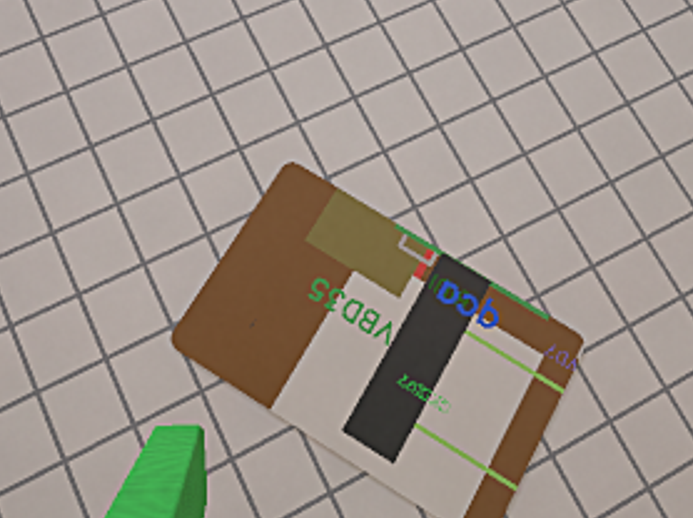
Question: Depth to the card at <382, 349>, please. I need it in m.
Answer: 0.159 m

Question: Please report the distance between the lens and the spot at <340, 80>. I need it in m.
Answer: 0.170 m

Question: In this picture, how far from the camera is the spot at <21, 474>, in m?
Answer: 0.146 m

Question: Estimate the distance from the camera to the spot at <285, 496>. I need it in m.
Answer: 0.152 m

